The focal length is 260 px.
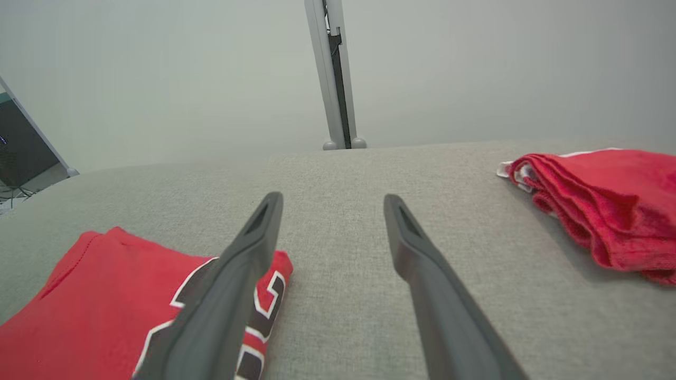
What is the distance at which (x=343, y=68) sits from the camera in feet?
1.95

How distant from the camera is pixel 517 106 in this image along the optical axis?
1.882ft

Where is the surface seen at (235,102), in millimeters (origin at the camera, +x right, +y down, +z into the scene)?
(-262, -218, 669)

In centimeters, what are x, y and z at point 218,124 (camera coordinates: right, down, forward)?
(-32.7, -17.1, 71.1)

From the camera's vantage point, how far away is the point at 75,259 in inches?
8.03

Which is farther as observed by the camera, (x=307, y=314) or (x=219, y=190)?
(x=219, y=190)

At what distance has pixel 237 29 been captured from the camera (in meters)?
0.57

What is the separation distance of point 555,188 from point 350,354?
18.9 centimetres

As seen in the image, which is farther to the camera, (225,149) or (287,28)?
(225,149)

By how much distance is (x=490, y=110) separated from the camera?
1.933 feet

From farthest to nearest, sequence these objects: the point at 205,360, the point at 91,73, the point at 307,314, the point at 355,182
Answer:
the point at 91,73, the point at 355,182, the point at 307,314, the point at 205,360

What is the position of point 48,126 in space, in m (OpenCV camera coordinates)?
(-0.940, -0.191, 0.795)

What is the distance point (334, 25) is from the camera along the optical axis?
549 mm

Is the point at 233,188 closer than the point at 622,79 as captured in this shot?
Yes

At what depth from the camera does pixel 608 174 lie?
0.18 m

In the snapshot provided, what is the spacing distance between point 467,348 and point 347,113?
64.2cm

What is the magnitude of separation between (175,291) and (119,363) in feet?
0.15

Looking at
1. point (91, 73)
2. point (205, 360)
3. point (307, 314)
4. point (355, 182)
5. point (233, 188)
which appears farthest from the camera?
point (91, 73)

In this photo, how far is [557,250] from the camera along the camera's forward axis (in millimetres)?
184

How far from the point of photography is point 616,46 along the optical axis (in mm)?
475

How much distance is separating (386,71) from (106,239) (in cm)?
57.1

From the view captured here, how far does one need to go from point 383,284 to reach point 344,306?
0.102 ft

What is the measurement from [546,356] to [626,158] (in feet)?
0.63
